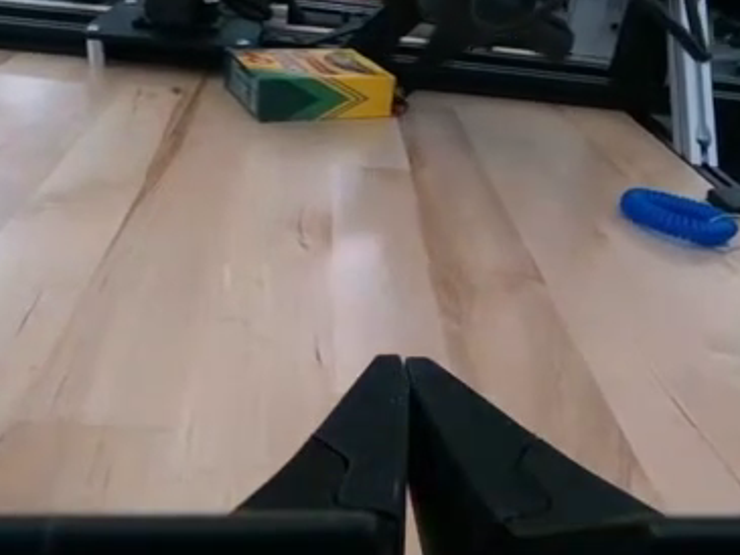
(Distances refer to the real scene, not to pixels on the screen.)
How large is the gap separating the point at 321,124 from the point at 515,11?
5.30 inches

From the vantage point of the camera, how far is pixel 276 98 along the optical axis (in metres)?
0.410

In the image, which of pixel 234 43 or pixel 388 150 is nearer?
pixel 388 150

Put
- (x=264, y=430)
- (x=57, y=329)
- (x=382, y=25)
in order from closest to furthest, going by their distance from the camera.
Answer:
(x=264, y=430), (x=57, y=329), (x=382, y=25)

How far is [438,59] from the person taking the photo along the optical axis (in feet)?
1.555

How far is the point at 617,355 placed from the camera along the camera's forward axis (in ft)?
0.813

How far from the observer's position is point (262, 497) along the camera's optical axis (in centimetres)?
6.3

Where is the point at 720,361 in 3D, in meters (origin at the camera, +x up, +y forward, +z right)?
(-0.032, 0.254, 0.134)

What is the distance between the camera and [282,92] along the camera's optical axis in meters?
0.410

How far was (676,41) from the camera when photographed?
47.6 centimetres

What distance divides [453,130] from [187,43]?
20.4 centimetres

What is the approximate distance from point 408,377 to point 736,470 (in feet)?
0.523

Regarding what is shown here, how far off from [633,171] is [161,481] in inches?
13.96

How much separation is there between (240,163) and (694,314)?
0.233m

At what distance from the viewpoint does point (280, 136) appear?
393 mm

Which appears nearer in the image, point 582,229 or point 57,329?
point 57,329

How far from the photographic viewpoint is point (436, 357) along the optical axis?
23.3cm

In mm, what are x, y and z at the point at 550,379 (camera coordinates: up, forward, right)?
(-36, 231, 62)

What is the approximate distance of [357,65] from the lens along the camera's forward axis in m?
0.453

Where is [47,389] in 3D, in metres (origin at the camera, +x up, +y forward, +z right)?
(-0.034, 0.194, -0.098)

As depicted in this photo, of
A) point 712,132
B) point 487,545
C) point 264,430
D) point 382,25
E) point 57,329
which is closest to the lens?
point 487,545

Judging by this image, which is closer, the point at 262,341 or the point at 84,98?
the point at 262,341

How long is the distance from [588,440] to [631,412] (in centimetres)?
2.4
